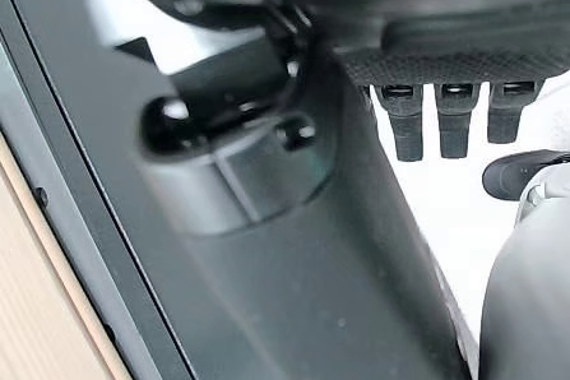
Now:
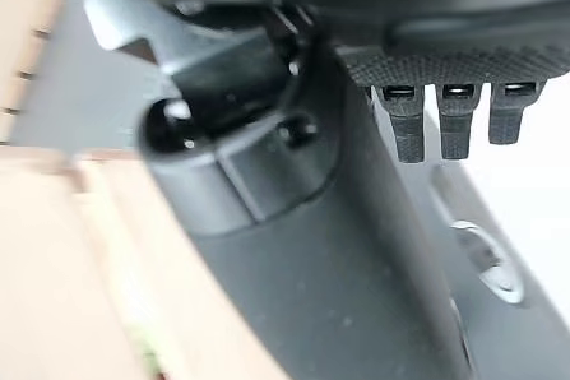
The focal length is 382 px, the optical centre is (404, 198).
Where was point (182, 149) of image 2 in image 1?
on the gripper
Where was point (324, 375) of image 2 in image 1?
on the gripper
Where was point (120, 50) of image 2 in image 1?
on the gripper
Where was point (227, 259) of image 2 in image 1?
on the gripper
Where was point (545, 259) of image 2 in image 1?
[432, 216]
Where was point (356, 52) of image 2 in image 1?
on the gripper
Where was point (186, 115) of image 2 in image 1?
on the gripper
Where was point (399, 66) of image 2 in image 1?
on the gripper
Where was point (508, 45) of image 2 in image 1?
on the gripper
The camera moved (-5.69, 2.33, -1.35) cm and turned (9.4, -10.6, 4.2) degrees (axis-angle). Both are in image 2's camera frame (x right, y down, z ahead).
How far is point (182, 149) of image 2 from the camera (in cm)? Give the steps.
Same point in image 1: it moves with the camera, so can't triangulate
Estimated depth ≈ 5.5 cm
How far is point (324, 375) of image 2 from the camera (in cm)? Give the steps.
Same point in image 1: it moves with the camera, so can't triangulate
Estimated depth ≈ 7.5 cm
